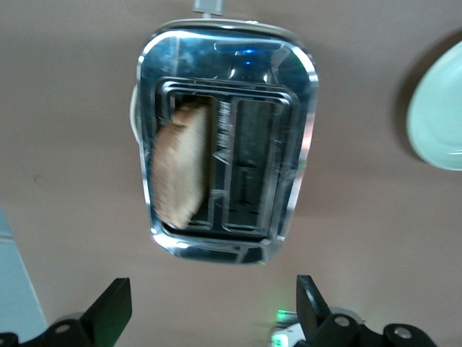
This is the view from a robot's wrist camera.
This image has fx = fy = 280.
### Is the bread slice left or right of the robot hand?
left

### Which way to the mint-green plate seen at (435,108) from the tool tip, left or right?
right

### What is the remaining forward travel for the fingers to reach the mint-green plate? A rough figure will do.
9 inches

